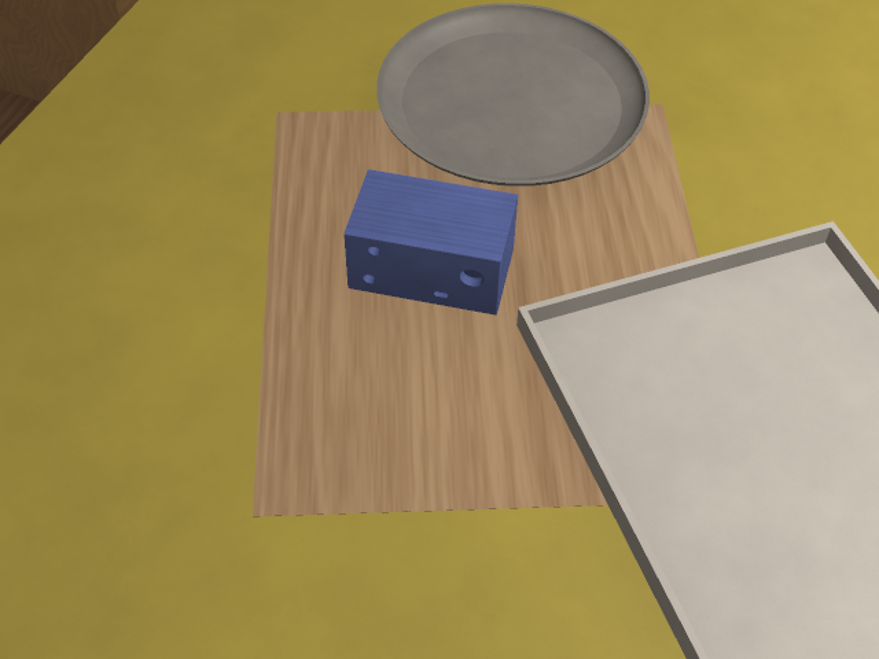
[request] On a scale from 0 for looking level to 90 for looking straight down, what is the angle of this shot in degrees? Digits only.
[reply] 52
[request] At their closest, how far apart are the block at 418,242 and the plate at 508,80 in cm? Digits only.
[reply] 3.9
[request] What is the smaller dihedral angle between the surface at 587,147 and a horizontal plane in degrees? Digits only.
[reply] 0
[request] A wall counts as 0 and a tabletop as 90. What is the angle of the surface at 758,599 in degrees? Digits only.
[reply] 90
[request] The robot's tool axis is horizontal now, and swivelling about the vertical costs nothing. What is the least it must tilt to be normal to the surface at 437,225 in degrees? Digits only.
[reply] 90
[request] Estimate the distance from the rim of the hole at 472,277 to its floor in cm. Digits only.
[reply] 0.6
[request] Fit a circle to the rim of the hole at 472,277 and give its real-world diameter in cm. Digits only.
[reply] 1.4
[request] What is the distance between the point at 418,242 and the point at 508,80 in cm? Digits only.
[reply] 20.5
